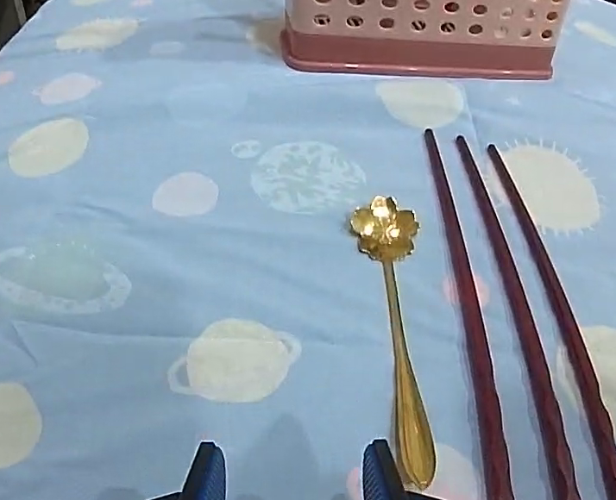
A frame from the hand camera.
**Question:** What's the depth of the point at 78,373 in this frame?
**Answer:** 17.2 cm or so.

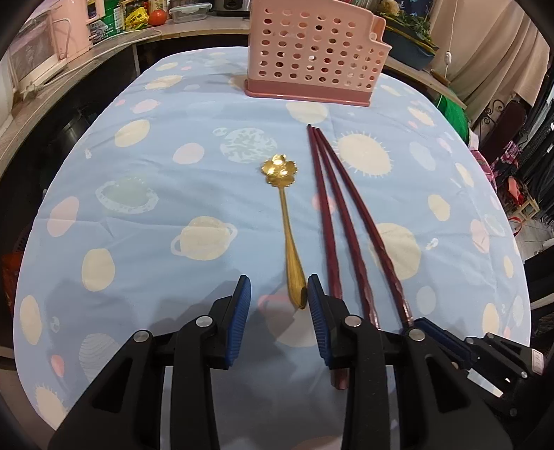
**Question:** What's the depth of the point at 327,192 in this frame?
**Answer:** 17.5 cm or so.

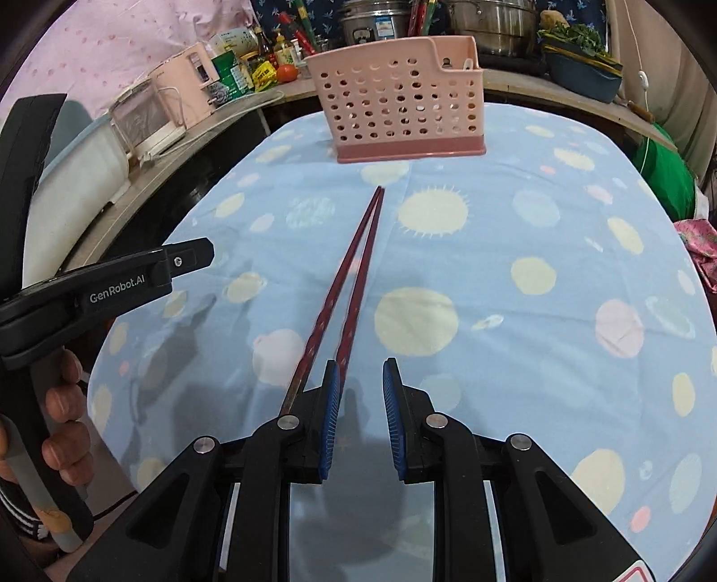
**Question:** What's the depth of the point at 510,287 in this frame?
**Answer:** 17.1 cm or so.

